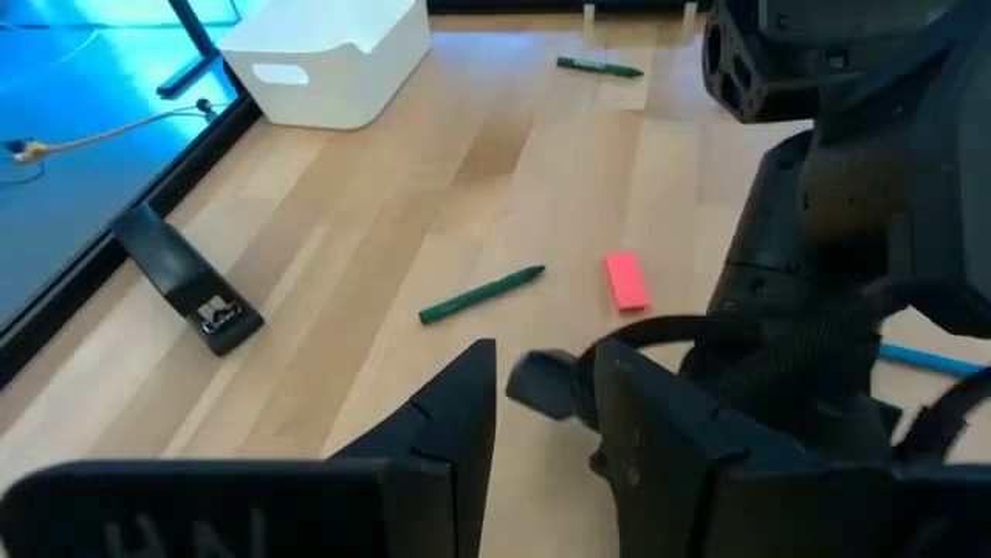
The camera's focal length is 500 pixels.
Input: Do you know how far the fingertips are from the green pen at <483, 295>?
Output: The gap is 21.7 centimeters.
